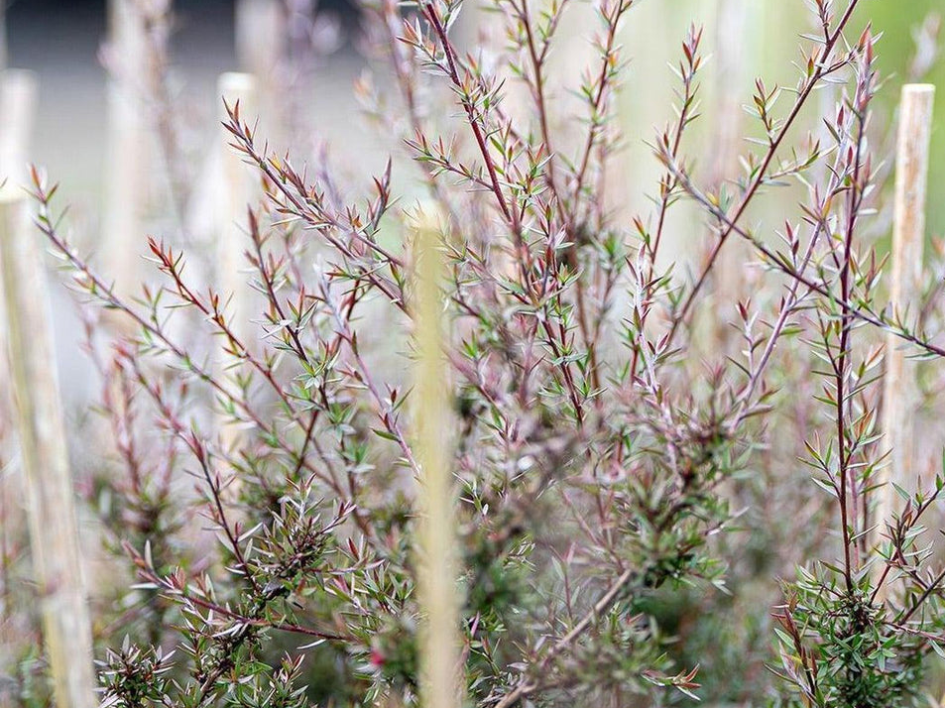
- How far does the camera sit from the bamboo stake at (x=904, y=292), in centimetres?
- 51.2 centimetres
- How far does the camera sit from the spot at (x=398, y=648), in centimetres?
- 45.0 centimetres
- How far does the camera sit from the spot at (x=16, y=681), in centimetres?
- 55.3 centimetres
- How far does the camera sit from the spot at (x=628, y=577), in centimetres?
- 46.5 centimetres
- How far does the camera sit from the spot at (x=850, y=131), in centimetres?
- 46.8 centimetres
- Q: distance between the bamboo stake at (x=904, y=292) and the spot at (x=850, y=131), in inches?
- 2.5 inches
